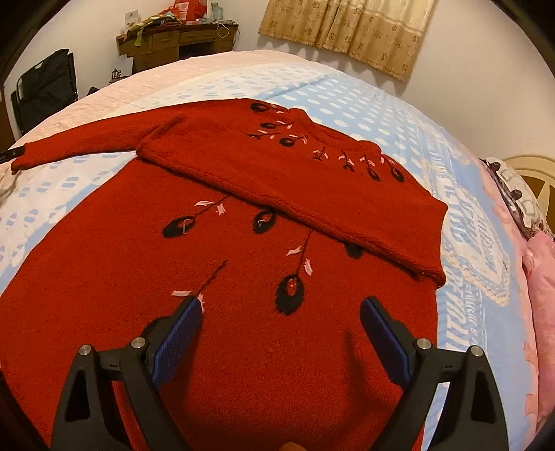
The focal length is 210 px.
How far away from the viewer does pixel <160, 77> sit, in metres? 0.391
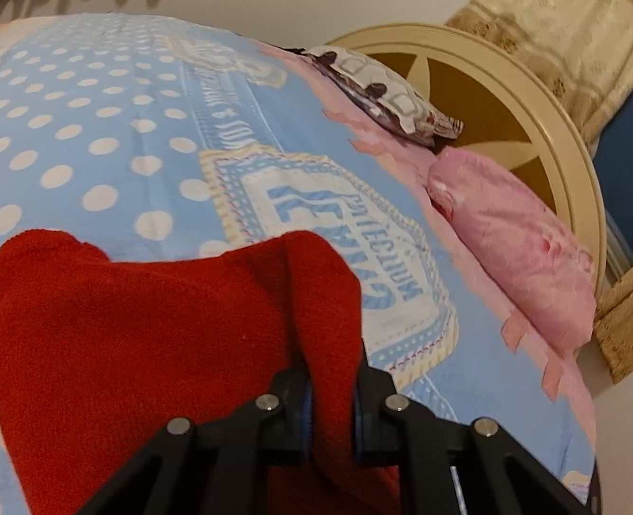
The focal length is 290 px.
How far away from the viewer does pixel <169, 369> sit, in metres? 0.114
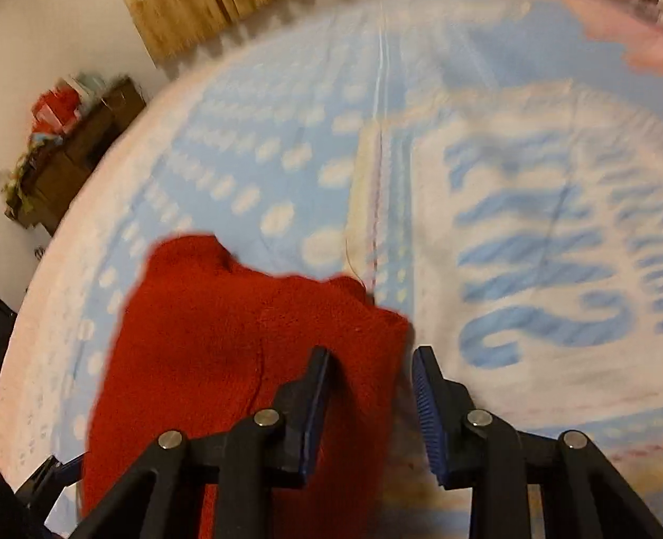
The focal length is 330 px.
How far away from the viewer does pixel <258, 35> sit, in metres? 1.548
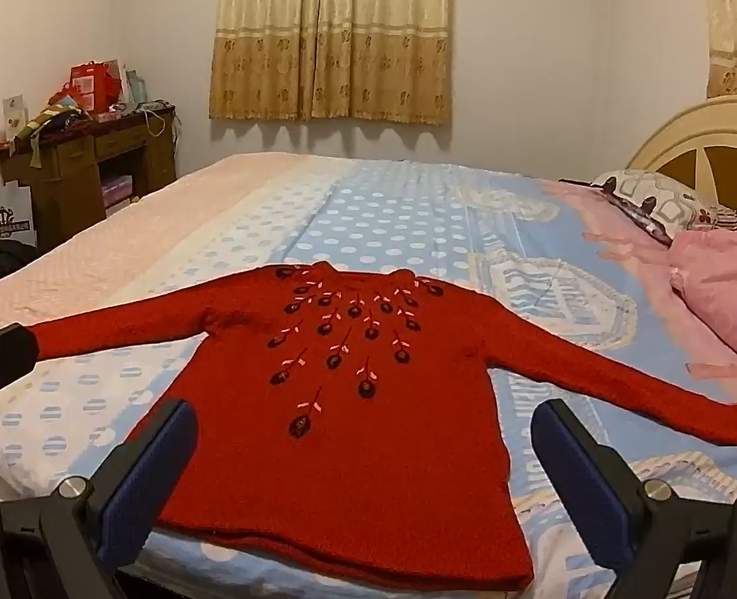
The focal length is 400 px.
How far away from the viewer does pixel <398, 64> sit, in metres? 2.013
